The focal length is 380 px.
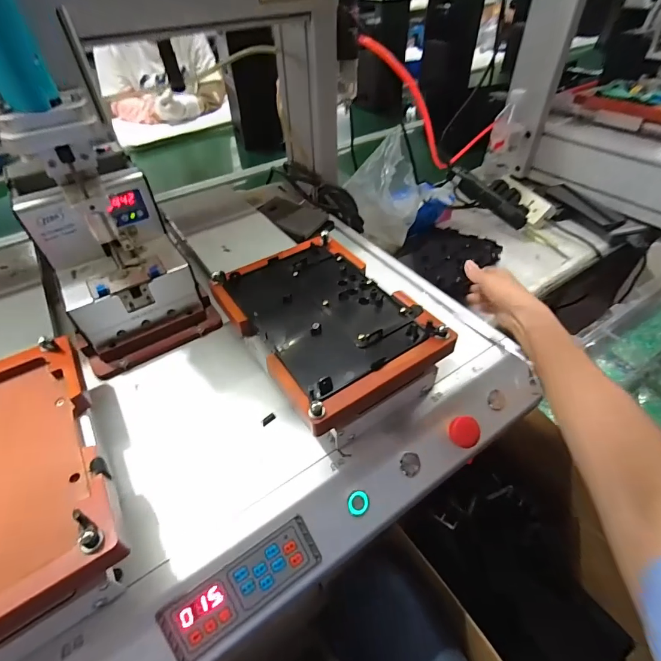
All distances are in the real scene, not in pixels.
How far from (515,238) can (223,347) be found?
68.4 centimetres

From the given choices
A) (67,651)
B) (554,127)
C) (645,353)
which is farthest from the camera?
(554,127)

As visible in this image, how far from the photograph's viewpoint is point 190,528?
30.3 cm

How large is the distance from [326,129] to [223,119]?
117.1 cm

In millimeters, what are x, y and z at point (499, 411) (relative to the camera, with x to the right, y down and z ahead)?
(178, 85, 398)

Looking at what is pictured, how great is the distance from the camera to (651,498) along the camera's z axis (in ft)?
0.921

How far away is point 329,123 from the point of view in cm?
55.2

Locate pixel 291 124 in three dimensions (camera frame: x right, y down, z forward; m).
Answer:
(-0.063, -0.334, 0.610)

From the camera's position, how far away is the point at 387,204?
25.01 inches

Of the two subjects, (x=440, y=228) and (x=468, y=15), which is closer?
(x=440, y=228)

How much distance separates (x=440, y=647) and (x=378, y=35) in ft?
5.385

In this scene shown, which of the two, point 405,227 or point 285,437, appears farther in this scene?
point 405,227

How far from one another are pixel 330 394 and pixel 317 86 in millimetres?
445

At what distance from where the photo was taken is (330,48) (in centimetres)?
49.2

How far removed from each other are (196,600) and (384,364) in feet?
0.738

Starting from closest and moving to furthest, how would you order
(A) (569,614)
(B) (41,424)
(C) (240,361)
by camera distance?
(B) (41,424)
(C) (240,361)
(A) (569,614)

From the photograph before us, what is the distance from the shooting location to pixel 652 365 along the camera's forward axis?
1.976 feet

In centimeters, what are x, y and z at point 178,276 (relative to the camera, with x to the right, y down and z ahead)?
(-16.7, -5.9, 41.0)

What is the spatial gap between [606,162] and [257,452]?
0.954 meters

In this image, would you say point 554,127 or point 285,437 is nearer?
point 285,437

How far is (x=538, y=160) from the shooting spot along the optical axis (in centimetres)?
91.8

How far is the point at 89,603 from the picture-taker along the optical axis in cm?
25.3

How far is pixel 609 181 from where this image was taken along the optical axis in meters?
0.830
